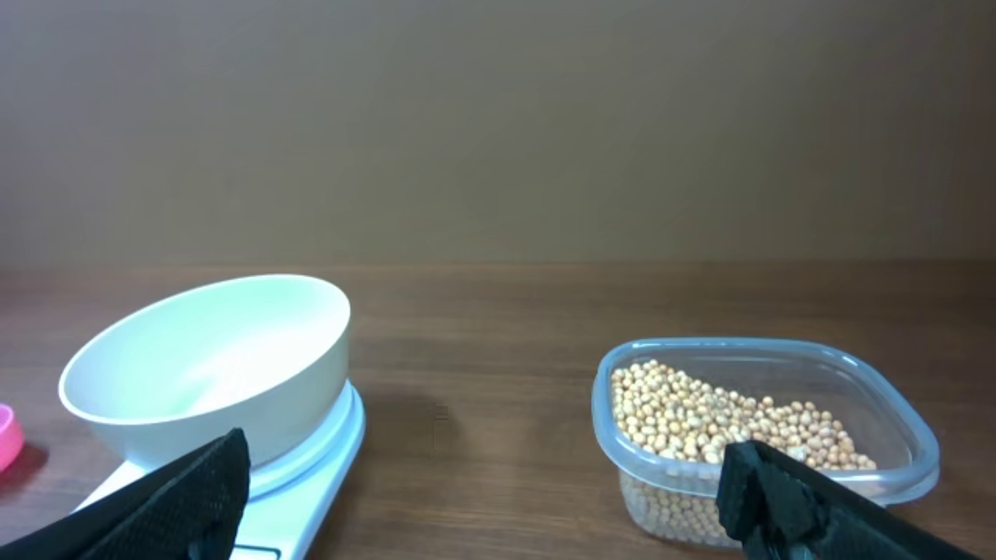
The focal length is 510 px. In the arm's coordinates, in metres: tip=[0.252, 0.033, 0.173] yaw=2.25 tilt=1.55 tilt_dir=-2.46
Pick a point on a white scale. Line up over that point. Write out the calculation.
White scale: pixel (296, 481)
Spot straight below the gripper: below the picture
Gap right in the picture ≈ -0.133 m
Gap up in the picture ≈ 0.152 m
Picture right, in the arm's axes = (cos(yaw), sin(yaw)) = (cos(2.25), sin(2.25)) = (-0.628, 0.778)
Picture up, in the arm's axes = (-sin(yaw), cos(yaw)) = (-0.778, -0.628)
Move = gap right × picture right + gap up × picture up = -0.133 × (-0.628, 0.778) + 0.152 × (-0.778, -0.628) = (-0.035, -0.199) m
Target = tip + move = (0.252, 0.033) + (-0.035, -0.199) = (0.217, -0.166) m
Distance to move = √((-0.035)² + (-0.199)²) = 0.202 m
Lined up already (within 0.02 m)? 0.202 ≥ 0.02, so no
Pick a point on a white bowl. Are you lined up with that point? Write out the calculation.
White bowl: pixel (226, 358)
Spot straight below the gripper: below the picture
Gap right in the picture ≈ -0.218 m
Gap up in the picture ≈ 0.252 m
Picture right, in the arm's axes = (cos(yaw), sin(yaw)) = (cos(2.25), sin(2.25)) = (-0.628, 0.778)
Picture up, in the arm's axes = (-sin(yaw), cos(yaw)) = (-0.778, -0.628)
Move = gap right × picture right + gap up × picture up = -0.218 × (-0.628, 0.778) + 0.252 × (-0.778, -0.628) = (-0.059, -0.328) m
Target = tip + move = (0.252, 0.033) + (-0.059, -0.328) = (0.193, -0.295) m
Distance to move = √((-0.059)² + (-0.328)²) = 0.333 m
Lined up (within 0.02 m)? 0.333 ≥ 0.02, so no
